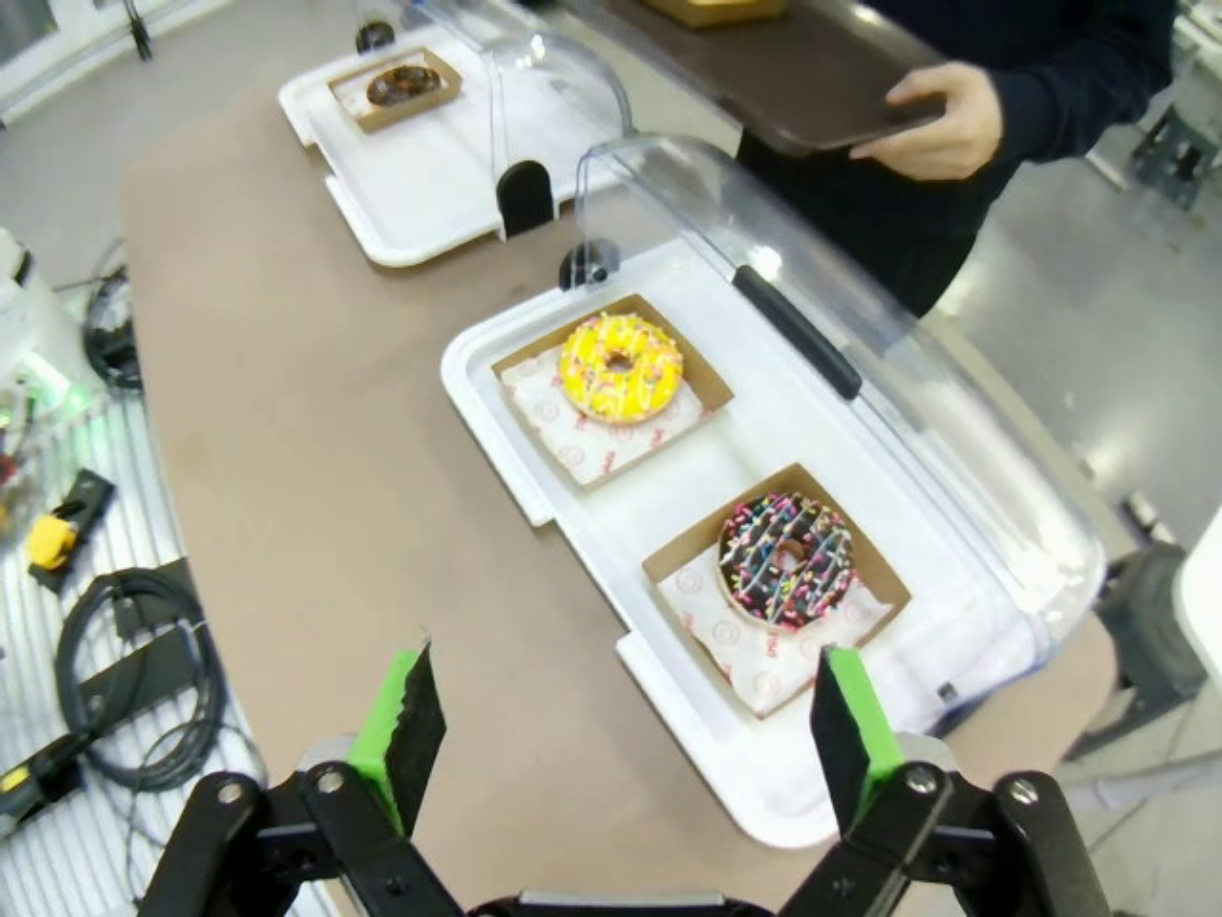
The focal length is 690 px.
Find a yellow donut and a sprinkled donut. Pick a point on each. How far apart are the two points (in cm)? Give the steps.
Yellow donut: pixel (621, 367), depth ≈ 52.6 cm
Sprinkled donut: pixel (783, 545), depth ≈ 44.8 cm
Offset in the image plane ≈ 16.7 cm
Depth offset = 52.6 - 44.8 = 7.8 cm
Total distance = √(offset in the image plane² + depth offset²) = √(16.7² + 7.8²) = 18.4 cm
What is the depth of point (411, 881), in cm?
7.0
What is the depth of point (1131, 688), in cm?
115.4
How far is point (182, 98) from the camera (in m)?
2.072
